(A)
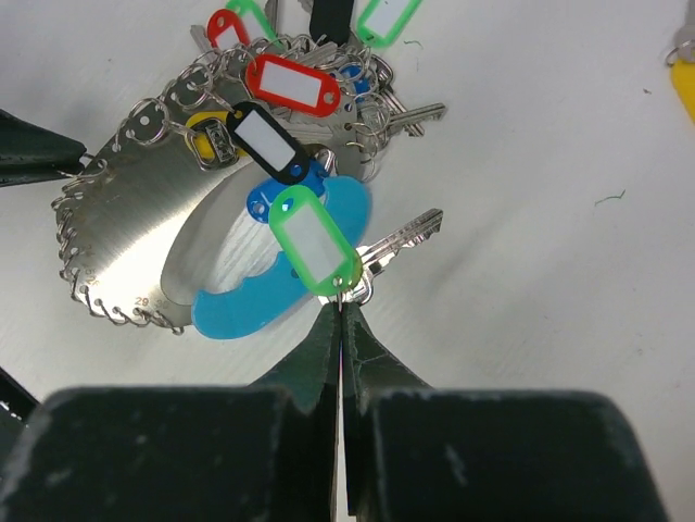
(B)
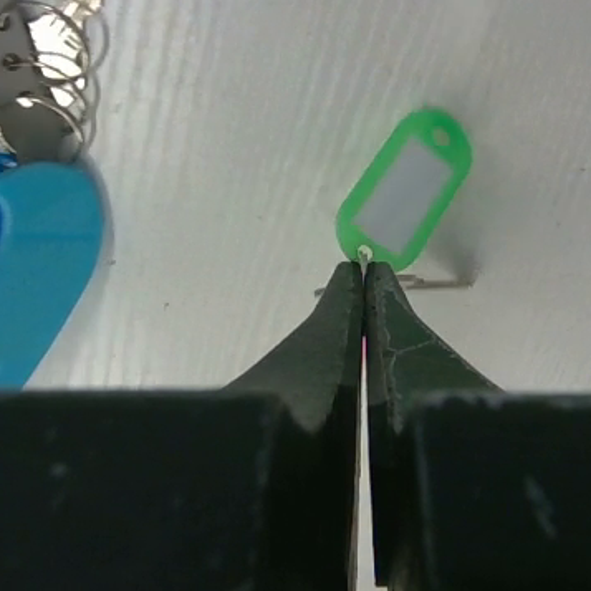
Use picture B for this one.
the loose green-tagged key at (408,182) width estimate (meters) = 0.02
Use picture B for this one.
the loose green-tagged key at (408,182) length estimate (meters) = 0.04
